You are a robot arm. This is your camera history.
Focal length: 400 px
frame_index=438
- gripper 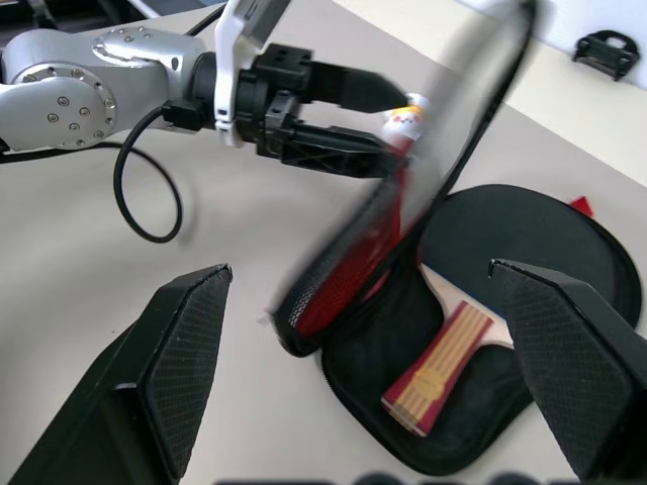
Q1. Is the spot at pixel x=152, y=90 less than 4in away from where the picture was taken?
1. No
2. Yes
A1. 1

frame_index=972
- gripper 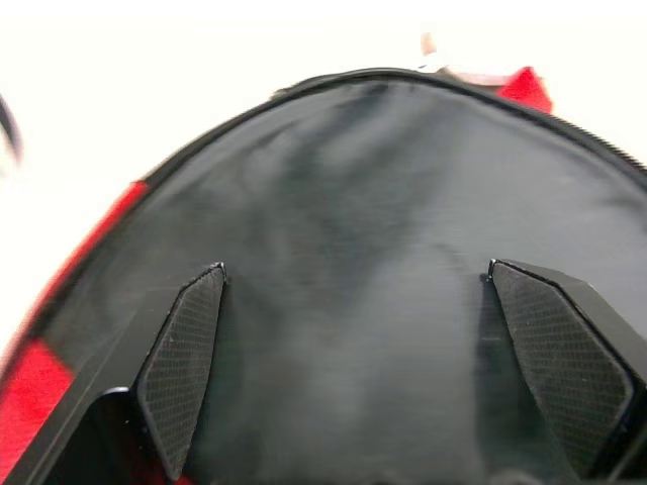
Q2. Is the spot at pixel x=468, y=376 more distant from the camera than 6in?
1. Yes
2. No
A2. 2

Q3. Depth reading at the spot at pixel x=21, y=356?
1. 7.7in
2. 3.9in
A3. 2

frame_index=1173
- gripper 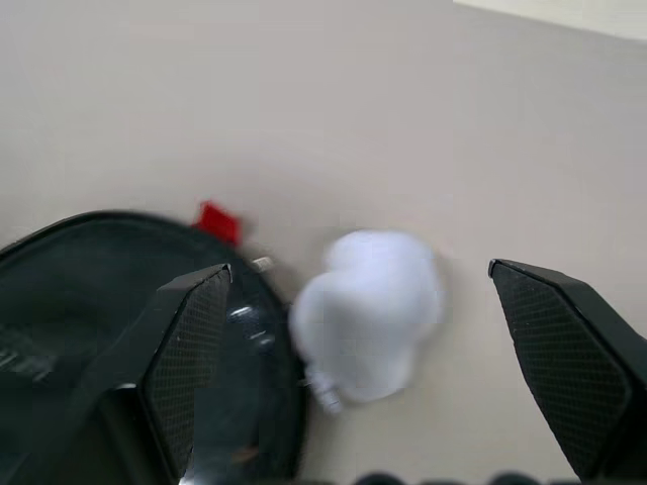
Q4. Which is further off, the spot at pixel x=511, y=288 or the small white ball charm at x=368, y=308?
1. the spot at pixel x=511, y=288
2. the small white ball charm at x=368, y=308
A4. 2

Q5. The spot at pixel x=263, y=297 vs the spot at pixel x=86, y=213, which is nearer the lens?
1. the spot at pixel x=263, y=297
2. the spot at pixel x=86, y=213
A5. 1

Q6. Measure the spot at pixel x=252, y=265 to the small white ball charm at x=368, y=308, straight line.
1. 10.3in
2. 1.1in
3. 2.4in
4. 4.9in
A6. 3

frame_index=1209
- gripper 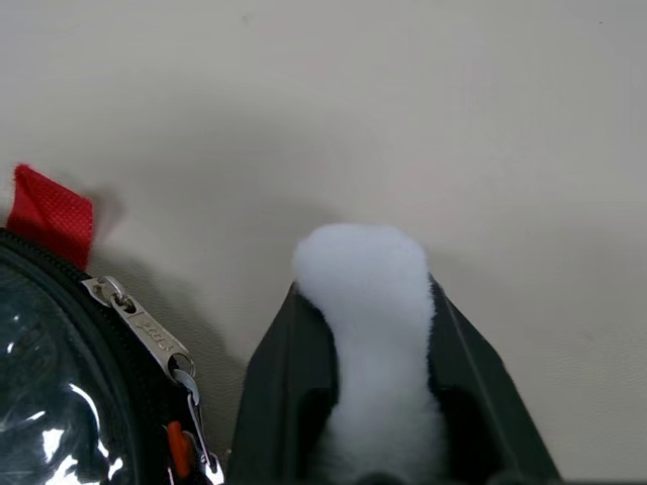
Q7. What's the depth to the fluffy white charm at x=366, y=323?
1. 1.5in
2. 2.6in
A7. 2

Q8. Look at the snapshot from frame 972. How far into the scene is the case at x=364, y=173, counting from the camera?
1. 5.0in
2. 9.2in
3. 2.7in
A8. 1

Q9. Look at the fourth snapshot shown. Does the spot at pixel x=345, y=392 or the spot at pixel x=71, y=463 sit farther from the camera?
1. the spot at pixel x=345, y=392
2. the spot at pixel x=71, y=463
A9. 2

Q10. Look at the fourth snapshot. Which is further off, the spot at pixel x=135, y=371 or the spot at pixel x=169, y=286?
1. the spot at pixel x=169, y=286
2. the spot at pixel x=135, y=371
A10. 1

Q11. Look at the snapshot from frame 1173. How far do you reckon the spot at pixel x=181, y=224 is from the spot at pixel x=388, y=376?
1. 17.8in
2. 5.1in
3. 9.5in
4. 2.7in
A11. 2

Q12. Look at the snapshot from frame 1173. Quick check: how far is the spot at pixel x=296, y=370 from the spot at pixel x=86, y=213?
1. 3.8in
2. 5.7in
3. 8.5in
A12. 2

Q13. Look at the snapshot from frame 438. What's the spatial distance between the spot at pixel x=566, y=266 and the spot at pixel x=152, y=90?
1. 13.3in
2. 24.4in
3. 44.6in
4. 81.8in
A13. 1

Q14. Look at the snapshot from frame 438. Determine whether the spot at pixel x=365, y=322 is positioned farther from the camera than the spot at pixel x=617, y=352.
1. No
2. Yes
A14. 2

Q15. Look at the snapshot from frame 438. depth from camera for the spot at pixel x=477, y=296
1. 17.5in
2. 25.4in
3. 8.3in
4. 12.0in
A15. 4

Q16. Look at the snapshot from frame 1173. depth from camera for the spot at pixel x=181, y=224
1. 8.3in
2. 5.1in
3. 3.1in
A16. 1

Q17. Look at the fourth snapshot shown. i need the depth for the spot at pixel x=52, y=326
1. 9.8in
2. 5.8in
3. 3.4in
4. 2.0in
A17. 3

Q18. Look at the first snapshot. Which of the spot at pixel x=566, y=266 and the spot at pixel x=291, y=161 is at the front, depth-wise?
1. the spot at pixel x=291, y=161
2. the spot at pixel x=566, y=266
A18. 1

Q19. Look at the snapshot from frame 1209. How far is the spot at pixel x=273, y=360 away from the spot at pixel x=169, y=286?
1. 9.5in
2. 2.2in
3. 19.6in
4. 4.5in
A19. 2

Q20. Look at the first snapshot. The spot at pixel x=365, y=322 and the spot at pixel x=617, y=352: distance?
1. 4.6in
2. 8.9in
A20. 2

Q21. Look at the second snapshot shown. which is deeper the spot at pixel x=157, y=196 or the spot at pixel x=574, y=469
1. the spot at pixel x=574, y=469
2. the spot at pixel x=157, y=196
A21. 2

